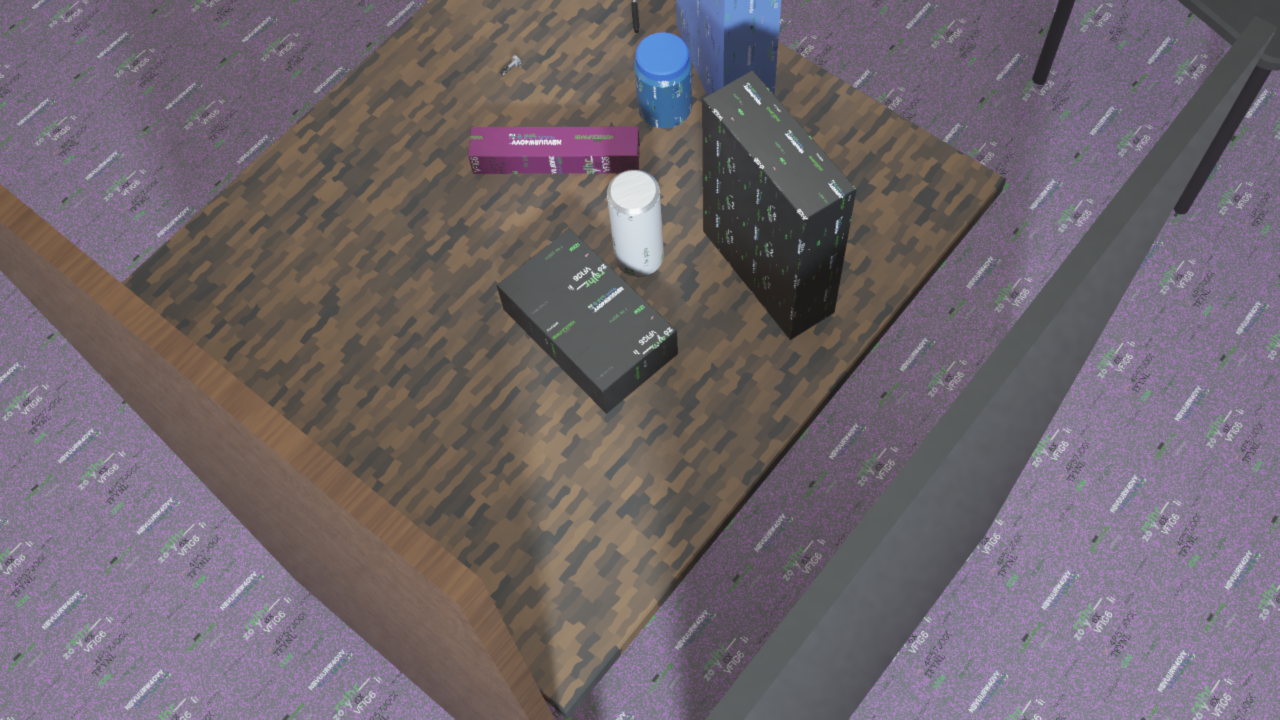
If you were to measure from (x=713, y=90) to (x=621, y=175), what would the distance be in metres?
0.221

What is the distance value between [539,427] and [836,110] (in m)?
0.506

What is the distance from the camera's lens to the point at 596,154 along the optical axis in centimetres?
149.2

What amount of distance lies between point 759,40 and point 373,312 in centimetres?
50.1

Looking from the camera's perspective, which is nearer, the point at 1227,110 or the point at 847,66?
the point at 1227,110

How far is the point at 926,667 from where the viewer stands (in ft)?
7.197

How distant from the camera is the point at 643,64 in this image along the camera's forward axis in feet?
4.794

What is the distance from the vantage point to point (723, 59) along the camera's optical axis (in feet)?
4.676

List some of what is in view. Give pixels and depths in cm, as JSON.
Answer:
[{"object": "can", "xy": [636, 222], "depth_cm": 135.9}, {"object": "jar", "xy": [663, 80], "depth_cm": 146.5}]

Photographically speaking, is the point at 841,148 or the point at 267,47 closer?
the point at 841,148

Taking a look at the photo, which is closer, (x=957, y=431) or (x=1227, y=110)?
(x=957, y=431)

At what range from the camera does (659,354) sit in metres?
1.383

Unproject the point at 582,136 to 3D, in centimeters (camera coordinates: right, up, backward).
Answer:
(-6.4, 24.8, -150.4)

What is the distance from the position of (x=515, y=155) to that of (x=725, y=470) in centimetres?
42.6

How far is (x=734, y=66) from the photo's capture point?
144.1 centimetres

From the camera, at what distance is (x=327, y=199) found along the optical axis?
1526mm

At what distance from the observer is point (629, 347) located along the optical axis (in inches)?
53.74

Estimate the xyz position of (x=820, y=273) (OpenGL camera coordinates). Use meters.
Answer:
(0.176, 0.085, -1.325)
